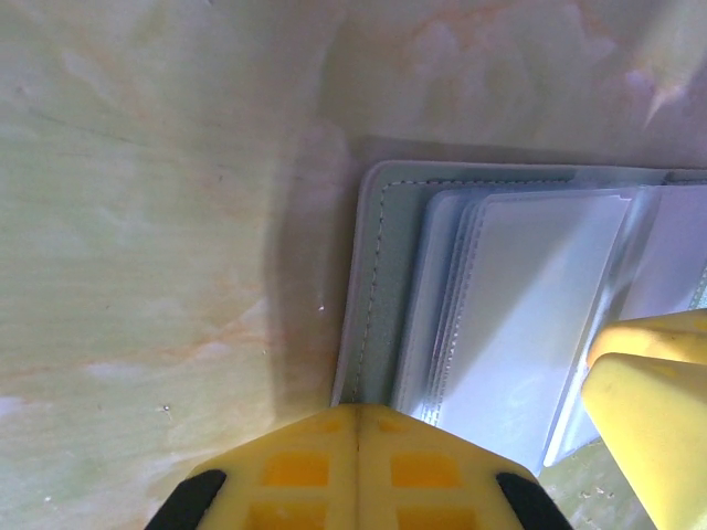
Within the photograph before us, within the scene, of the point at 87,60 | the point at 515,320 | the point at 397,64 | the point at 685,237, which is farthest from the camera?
the point at 685,237

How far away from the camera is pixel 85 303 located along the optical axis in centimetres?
6.1

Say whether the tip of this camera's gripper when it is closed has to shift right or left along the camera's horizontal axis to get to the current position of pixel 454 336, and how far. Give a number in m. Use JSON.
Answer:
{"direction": "right", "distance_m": 0.021}

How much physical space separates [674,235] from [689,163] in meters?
0.02

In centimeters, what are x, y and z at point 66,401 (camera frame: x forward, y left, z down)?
(6.4, 4.3, 2.0)

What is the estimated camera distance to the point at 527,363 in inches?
4.54

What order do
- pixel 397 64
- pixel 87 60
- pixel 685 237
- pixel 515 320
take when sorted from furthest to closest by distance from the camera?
pixel 685 237 > pixel 515 320 > pixel 397 64 > pixel 87 60

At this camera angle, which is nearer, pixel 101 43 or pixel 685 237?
pixel 101 43

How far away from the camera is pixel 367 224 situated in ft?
0.26

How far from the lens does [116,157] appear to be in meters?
0.06

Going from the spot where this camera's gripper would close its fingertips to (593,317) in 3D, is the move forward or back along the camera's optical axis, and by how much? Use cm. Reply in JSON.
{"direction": "forward", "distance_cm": 3.2}

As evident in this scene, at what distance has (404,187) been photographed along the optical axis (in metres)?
0.08

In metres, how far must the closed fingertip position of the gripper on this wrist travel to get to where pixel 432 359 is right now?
0.02

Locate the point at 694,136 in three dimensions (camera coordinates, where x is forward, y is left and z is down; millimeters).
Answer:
(134, -106, -40)

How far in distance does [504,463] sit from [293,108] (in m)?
0.06

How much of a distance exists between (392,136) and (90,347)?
5.9 cm

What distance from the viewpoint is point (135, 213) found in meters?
0.06

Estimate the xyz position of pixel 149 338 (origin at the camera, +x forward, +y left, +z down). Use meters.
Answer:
(0.067, 0.032, 0.012)

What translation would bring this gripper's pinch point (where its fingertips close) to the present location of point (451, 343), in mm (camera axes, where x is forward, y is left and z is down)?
(1, -21, -12)

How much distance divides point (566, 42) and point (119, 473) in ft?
0.39

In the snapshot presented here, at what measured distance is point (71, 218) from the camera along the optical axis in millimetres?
56

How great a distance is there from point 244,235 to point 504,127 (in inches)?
2.29

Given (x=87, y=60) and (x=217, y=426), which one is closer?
(x=87, y=60)

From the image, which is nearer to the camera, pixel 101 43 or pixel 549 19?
pixel 101 43

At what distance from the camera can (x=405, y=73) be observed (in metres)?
0.07

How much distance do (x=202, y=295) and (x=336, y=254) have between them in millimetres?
24

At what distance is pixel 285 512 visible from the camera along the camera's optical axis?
0.191 ft
